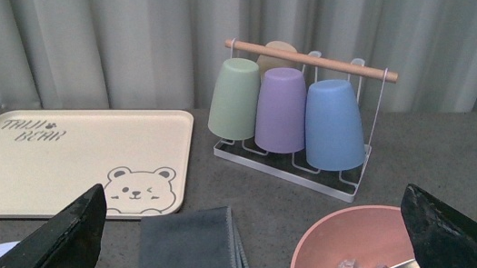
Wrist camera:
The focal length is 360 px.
whats the distance gripper tips -> the pink bowl at <316, 254>
Measure in centimeters. Tell me briefly.
Answer:
Measured at the fingertips, my distance to the pink bowl at <316, 254> is 30.5 cm.
